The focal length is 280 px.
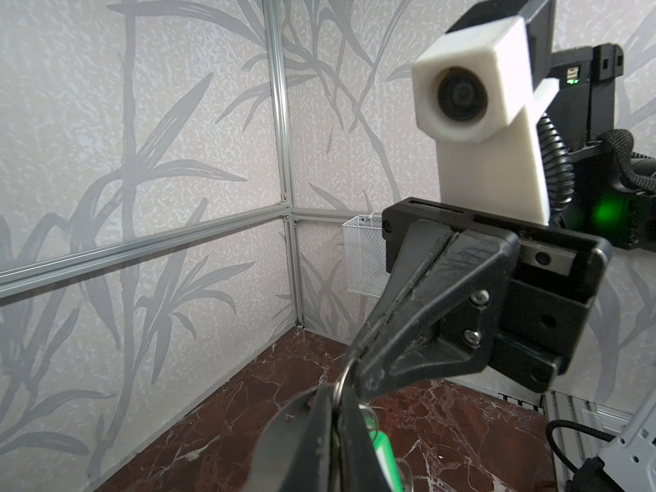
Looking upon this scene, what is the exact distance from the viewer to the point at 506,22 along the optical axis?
3.33 inches

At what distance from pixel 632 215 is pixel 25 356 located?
2.485ft

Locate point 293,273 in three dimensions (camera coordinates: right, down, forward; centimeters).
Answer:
(-12.1, 9.1, 97.4)

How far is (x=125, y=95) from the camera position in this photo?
52.7 cm

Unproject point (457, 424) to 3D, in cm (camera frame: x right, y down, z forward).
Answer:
(27.6, 35.4, 57.9)

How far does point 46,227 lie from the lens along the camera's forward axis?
1.510 feet

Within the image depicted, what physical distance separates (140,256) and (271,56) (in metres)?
0.609

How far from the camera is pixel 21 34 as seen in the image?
16.35 inches

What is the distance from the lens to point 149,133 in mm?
569

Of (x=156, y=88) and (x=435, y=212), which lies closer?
(x=435, y=212)

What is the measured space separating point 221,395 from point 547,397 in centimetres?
77.4

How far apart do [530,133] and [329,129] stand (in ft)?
2.410

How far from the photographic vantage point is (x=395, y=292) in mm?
118

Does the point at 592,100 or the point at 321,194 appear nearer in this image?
the point at 592,100

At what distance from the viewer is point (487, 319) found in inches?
4.86

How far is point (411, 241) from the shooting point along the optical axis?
0.444 feet

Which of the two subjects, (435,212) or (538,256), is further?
(435,212)
